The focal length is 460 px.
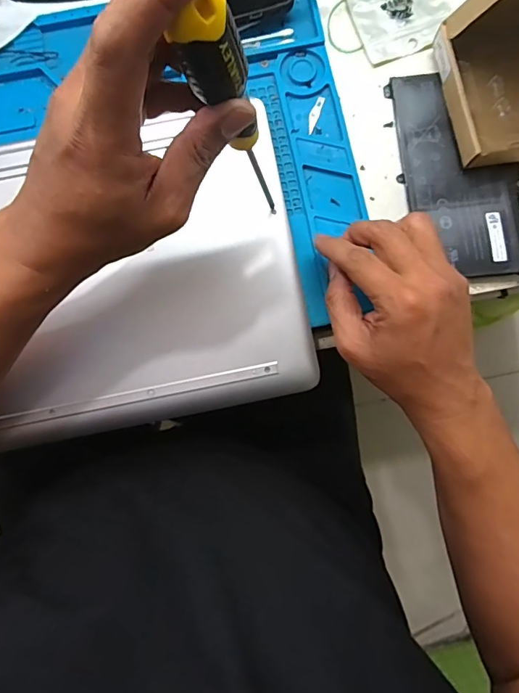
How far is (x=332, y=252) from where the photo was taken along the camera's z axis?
12.71 inches

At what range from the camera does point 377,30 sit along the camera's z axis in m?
0.370

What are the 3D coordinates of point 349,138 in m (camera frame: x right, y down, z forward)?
(0.078, -0.182, 0.370)

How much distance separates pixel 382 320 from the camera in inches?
11.66

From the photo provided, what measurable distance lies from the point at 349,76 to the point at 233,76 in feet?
0.794

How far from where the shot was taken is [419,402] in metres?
0.320

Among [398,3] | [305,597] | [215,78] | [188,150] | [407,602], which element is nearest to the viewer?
[215,78]

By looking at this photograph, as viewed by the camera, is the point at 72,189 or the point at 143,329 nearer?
the point at 72,189

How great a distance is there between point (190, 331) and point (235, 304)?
42 millimetres

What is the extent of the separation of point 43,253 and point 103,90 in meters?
0.096

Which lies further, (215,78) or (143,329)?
(143,329)

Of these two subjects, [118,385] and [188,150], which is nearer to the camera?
[188,150]

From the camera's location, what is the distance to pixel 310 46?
1.202ft

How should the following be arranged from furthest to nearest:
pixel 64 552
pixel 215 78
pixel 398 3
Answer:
pixel 398 3 > pixel 64 552 > pixel 215 78

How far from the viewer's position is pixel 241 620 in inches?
10.38

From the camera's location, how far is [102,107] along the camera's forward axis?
0.166 meters

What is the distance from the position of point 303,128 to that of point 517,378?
95.2cm

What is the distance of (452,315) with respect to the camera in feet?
0.982

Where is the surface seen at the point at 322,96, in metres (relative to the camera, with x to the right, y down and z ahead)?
(0.056, -0.223, 0.370)

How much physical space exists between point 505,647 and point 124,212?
1.241 feet

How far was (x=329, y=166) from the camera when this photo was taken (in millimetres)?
370

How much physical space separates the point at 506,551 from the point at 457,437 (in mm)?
81

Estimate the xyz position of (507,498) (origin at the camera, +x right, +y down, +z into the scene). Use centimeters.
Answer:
(16.7, 9.6, 33.3)
